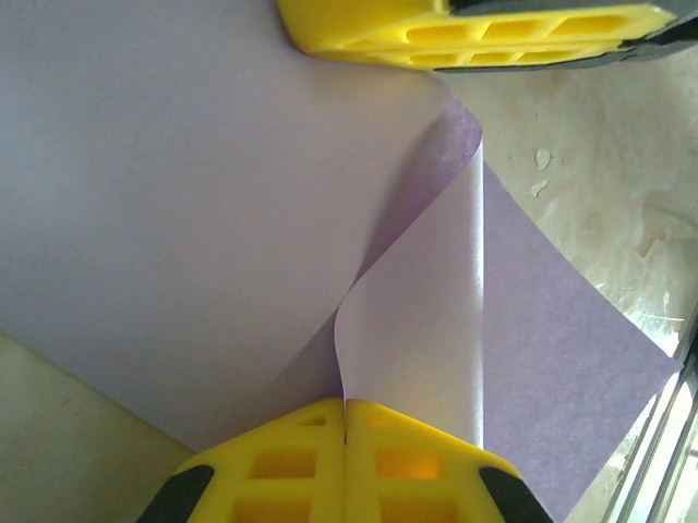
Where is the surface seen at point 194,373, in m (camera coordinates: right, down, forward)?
(-0.027, 0.020, 0.078)

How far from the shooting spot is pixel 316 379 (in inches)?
3.67

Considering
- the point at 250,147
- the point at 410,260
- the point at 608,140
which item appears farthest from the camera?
the point at 608,140

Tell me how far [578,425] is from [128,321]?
154mm

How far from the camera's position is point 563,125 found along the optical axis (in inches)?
5.91

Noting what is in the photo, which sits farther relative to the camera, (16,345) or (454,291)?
(454,291)

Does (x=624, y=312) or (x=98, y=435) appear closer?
(x=98, y=435)

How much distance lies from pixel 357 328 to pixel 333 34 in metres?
0.060

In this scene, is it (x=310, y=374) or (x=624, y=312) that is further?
(x=624, y=312)

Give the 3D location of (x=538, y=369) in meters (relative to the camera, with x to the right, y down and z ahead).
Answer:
(0.064, 0.034, 0.139)

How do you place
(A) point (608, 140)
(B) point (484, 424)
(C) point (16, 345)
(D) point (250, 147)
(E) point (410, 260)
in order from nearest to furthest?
(C) point (16, 345)
(D) point (250, 147)
(E) point (410, 260)
(B) point (484, 424)
(A) point (608, 140)

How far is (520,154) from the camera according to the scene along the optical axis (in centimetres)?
13.5

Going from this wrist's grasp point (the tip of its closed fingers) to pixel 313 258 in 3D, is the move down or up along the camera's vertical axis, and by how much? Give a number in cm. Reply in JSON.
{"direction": "up", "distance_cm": 3.6}

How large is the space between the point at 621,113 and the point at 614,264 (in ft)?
0.206

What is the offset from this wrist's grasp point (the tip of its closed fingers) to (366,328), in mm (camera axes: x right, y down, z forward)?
(5, -20, 5)

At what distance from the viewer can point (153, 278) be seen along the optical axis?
73mm

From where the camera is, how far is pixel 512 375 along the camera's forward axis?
5.21 inches

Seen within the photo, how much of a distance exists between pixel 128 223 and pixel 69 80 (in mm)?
23

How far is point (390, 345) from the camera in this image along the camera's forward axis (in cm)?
10.2

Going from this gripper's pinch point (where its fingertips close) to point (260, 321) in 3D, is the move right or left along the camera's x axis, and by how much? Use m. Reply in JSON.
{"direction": "left", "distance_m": 0.017}

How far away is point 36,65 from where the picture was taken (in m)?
0.063

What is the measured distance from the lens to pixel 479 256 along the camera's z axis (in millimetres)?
120

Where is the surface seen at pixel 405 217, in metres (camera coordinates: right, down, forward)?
(0.016, -0.012, 0.107)

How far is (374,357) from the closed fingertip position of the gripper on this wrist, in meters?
0.016

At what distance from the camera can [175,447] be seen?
0.076 metres

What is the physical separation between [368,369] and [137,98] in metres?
0.071

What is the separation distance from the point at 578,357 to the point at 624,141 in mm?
97
